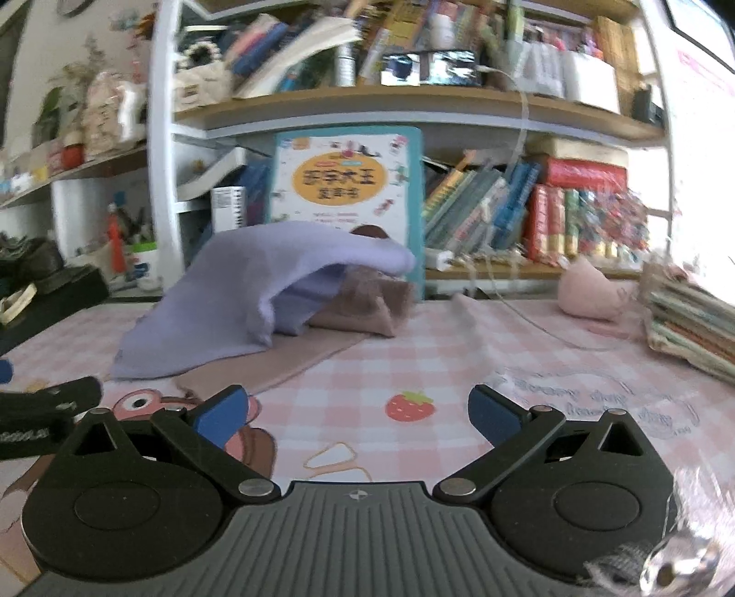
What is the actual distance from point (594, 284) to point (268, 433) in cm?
43.1

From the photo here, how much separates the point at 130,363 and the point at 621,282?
0.746 metres

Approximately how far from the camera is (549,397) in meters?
0.246

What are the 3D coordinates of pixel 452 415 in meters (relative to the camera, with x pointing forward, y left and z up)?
(0.240, -0.071, -0.081)

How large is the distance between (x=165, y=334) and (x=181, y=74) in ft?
1.489

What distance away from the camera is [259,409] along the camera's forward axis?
256 millimetres

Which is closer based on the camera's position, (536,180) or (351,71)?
(351,71)

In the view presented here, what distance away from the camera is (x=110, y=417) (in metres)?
0.069

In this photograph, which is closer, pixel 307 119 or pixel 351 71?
pixel 351 71

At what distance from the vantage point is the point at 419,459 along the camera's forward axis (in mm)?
198

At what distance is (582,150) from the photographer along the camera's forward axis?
1.610 ft

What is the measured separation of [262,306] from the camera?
1.050ft

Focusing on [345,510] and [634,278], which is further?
[634,278]

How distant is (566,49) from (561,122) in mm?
144

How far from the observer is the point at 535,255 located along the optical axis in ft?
1.779

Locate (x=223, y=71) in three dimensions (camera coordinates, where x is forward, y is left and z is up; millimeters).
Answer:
(442, 222, 391)

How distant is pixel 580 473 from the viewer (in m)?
0.052
